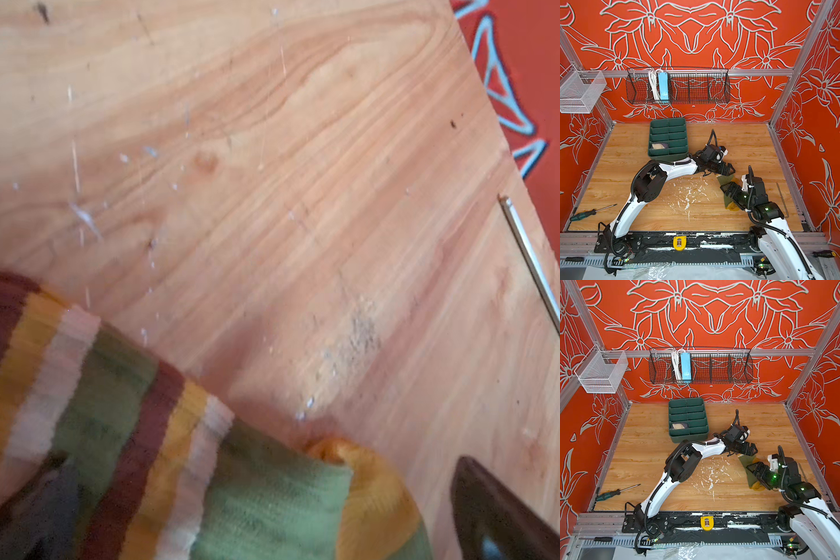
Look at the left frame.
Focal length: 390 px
How deep is the thin hex key at <546, 295> relative to the fingertips, in the gripper's pointing direction? 19.1 centimetres.
Determine if the thin hex key at <546, 295> is positioned left of the end effector. No.
